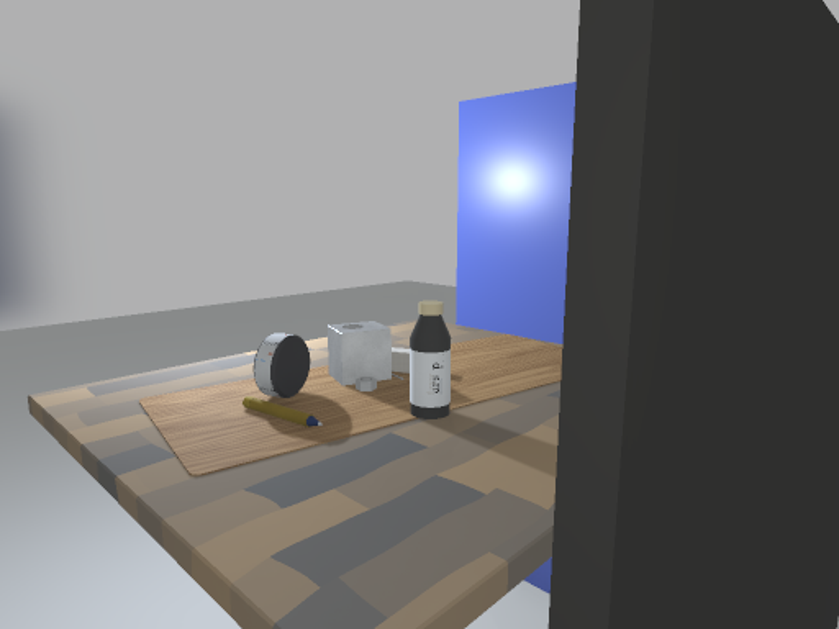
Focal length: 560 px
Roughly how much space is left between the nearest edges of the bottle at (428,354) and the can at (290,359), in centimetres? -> about 16cm
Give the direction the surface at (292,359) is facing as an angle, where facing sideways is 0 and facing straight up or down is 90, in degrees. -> about 0°
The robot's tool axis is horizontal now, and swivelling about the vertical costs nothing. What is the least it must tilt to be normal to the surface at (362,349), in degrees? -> about 0°
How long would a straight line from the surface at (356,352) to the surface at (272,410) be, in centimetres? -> about 17cm
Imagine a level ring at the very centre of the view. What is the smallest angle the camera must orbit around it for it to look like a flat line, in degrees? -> about 11°
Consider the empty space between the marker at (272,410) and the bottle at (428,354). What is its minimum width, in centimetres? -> about 11cm
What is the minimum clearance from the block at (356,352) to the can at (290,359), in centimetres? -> about 4cm
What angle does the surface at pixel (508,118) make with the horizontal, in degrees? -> about 90°
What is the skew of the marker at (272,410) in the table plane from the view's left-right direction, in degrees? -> about 35°
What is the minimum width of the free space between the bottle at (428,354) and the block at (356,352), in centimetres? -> about 12cm
